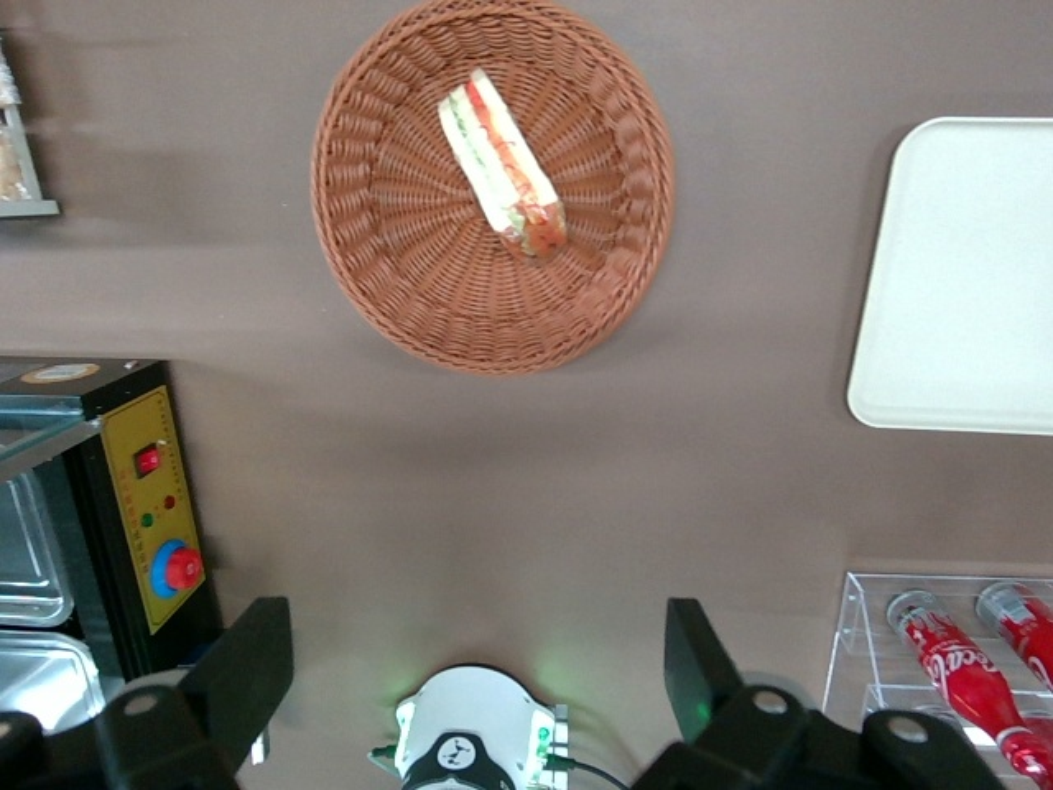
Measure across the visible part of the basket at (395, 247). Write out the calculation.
Real size ~ 29.2 cm
Edge pixels: (311, 187), (673, 187)
Size in the image = 673 - 311 = 362 px
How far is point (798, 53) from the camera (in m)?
0.503
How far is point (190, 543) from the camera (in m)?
0.677
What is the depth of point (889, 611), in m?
0.662
